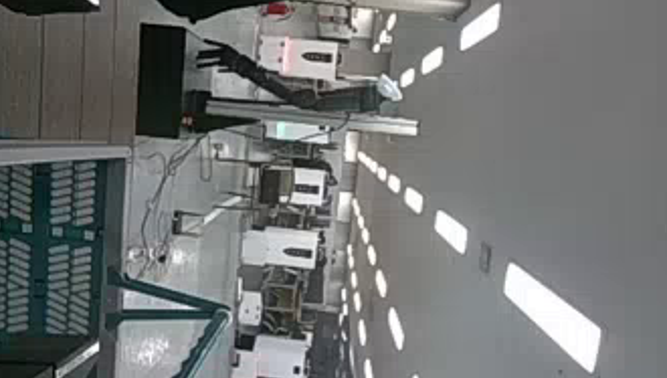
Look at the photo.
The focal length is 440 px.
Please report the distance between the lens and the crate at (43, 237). approx. 0.41 m
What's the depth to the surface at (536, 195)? approx. 3.38 m
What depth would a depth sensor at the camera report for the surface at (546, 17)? approx. 3.48 m
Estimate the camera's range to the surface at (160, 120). approx. 2.18 m
